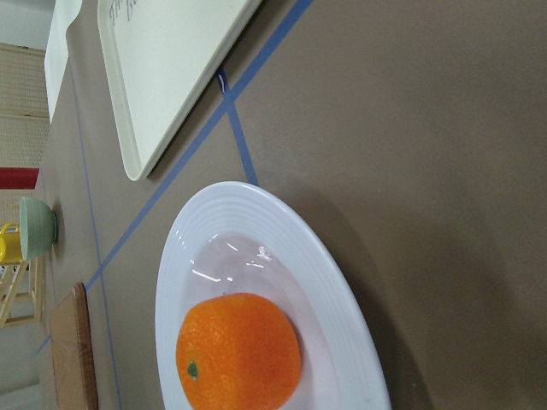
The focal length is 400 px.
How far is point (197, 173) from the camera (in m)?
0.326
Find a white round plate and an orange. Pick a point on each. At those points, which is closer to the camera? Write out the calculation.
White round plate: at (236, 239), depth ≈ 23.1 cm
Orange: at (238, 350), depth ≈ 18.8 cm
Depths: 18.8 < 23.1
Closer to the camera: orange
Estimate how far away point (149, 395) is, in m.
0.431
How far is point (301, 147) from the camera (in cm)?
22.5
